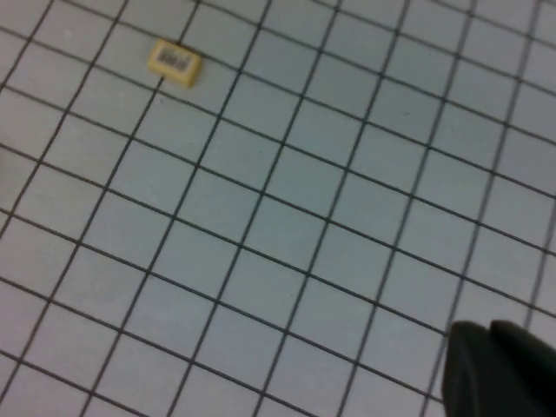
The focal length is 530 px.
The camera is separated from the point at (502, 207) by 395 mm.
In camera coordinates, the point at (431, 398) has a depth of 360 mm.
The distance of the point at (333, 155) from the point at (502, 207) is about 131 mm.
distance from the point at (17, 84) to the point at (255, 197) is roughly 191 mm
